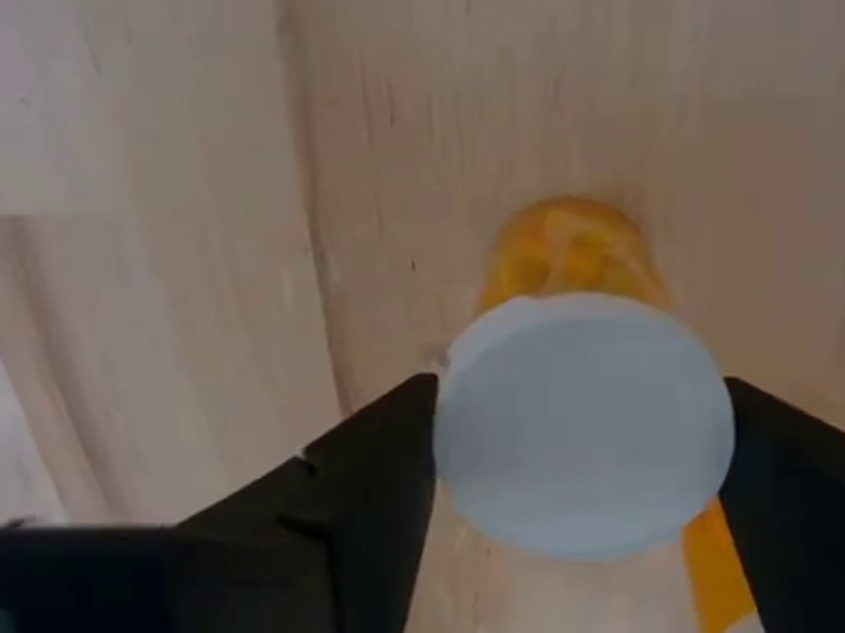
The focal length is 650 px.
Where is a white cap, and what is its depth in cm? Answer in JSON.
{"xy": [585, 421], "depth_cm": 9.4}
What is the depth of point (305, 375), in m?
0.175
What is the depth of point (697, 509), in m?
0.097
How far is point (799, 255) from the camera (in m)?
0.155
